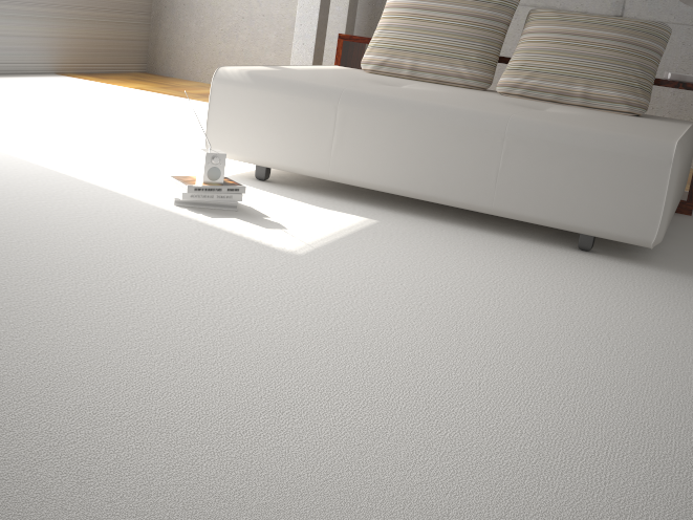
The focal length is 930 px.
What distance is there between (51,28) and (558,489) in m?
7.02

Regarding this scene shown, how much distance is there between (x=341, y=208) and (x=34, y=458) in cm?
260

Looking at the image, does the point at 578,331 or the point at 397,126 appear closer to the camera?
the point at 578,331

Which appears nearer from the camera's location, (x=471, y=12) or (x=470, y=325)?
(x=470, y=325)

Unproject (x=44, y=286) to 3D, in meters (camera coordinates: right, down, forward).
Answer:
(-0.85, 0.08, 2.57)

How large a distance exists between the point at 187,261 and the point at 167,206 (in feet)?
2.54

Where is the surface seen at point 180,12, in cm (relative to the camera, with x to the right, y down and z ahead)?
(-162, -243, 890)

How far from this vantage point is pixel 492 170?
13.0ft

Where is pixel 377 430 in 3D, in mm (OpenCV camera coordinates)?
(66, 362, 2002)

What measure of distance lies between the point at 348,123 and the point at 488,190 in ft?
2.30

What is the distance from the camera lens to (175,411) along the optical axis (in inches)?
76.5

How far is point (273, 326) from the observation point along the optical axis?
2529 mm

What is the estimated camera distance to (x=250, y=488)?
169 cm

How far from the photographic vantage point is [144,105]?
669cm

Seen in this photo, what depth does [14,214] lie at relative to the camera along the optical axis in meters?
3.27

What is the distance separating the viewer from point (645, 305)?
3.28 meters

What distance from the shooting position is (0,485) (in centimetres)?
157

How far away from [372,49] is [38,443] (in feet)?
13.4

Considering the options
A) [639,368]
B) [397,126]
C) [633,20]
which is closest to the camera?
[639,368]

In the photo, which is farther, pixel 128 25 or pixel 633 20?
pixel 128 25

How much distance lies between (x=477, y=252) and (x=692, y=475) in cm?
176

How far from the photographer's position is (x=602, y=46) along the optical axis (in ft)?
16.3

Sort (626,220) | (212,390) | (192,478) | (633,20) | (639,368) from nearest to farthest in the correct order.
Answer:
(192,478) < (212,390) < (639,368) < (626,220) < (633,20)
